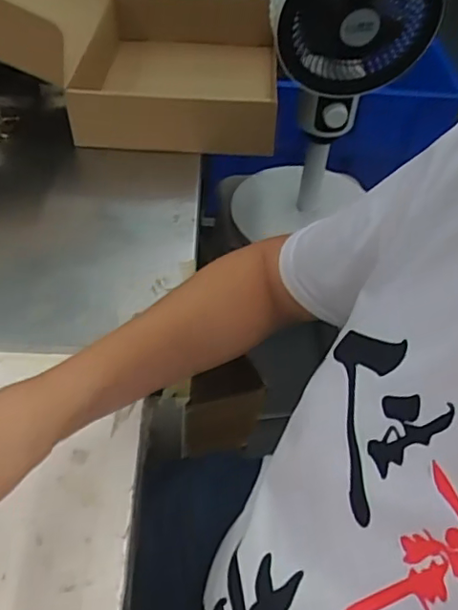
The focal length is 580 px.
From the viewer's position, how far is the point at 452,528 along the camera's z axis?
0.833ft

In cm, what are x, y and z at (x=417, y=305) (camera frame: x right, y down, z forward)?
(9.8, 0.0, 30.2)

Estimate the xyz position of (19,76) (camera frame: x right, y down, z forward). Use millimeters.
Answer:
(-260, -284, 701)

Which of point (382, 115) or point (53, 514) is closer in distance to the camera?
point (53, 514)

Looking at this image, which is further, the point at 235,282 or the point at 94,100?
the point at 94,100

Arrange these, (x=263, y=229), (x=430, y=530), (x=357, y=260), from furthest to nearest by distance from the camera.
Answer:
(x=263, y=229)
(x=357, y=260)
(x=430, y=530)

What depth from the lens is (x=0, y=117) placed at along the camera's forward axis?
0.769 metres

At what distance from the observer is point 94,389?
1.229 feet

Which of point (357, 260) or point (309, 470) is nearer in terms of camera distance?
point (309, 470)

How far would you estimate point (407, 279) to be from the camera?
1.030ft

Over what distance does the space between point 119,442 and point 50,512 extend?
0.073m

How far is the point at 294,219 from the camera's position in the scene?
1.076 m

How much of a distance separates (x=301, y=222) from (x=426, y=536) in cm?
84.9

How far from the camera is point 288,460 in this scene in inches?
14.36

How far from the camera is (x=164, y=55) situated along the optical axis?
90.3 centimetres

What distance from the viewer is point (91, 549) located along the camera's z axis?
42.8 cm

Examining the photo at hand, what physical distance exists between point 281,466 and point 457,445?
13.5cm

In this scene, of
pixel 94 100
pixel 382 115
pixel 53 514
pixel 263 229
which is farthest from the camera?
pixel 382 115

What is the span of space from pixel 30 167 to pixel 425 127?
979 mm

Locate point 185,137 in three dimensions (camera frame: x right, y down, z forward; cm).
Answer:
(-5.6, -21.3, 72.3)

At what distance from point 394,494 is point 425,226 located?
14.0cm

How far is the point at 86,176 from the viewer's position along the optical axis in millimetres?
799

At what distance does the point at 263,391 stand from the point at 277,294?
1.228ft
